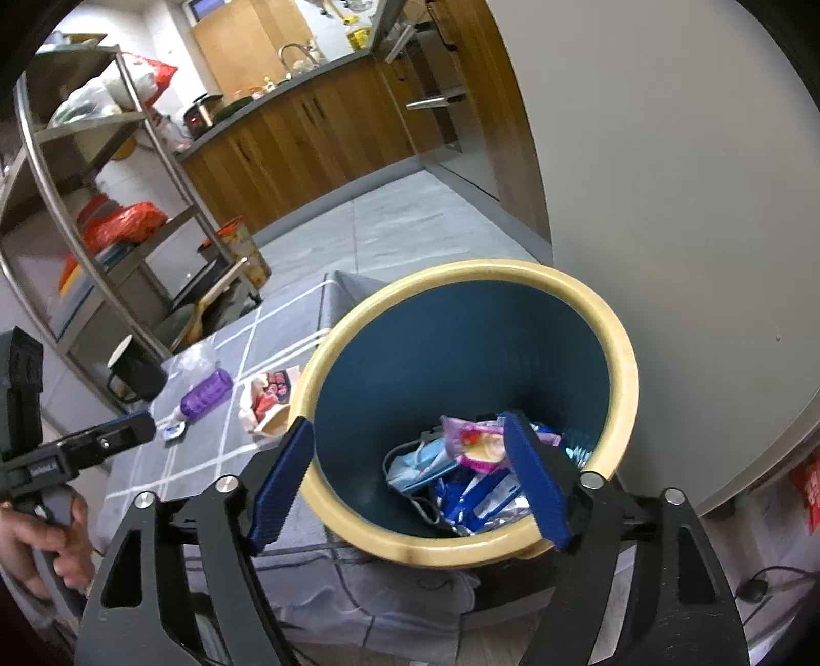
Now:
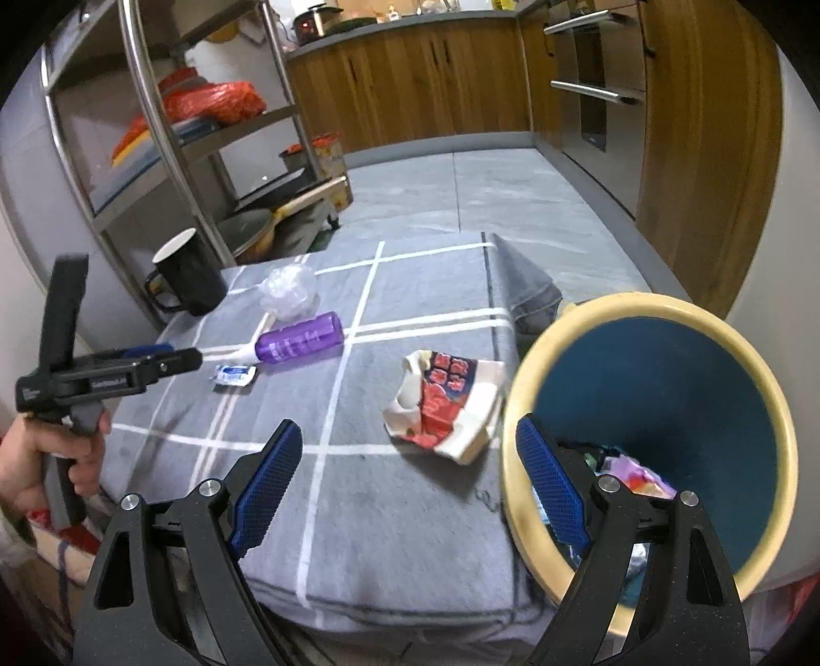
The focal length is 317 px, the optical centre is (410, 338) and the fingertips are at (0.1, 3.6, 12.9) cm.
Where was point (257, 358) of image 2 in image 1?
[184, 415]
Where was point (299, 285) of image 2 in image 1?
[203, 357]
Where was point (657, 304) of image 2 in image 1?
[436, 273]
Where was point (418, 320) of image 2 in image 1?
[273, 357]
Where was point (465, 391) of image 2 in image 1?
[288, 393]
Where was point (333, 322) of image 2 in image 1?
[221, 375]
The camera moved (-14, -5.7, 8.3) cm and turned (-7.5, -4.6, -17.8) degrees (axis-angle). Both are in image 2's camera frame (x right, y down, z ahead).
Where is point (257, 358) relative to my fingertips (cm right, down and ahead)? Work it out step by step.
In image 1: (184, 415)
Lens distortion: large, but it has little effect on this depth
With the camera's turn undone = (184, 415) rotated by (7.5, 4.6, 17.8) degrees = (216, 306)
Disparity in y = 306 - 358 = -52 px
Pixels from centre = 306 - 338 = -32 px
Depth = (focal length * move down - pixels from centre * move ahead) / disparity = (317 * (-5.7) - (-32) * 8.3) / (-52) = (-1806.9 - (-265.6)) / (-52) = -1541.3 / (-52) = 29.6 cm
Right of the camera ≈ -15.7 cm
Down from the camera ≈ 2.1 cm
Offset = (right, down, depth) - fingertips = (-15.7, 2.1, 29.6) - (0.1, 3.6, 12.9) = (-15.8, -1.5, 16.7) cm
If I closed now, would that point be between the fingertips? no
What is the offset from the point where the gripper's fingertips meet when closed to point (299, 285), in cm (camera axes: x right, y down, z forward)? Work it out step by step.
In image 1: (203, 357)
Lens distortion: too large to triangulate
Depth ≈ 32.6 cm
Right of the camera ≈ -12.1 cm
Down from the camera ≈ -5.8 cm
Offset = (right, down, depth) - fingertips = (-12.1, -5.8, 32.6) - (0.1, 3.6, 12.9) = (-12.2, -9.4, 19.7) cm
If I closed now, would that point be between the fingertips? no
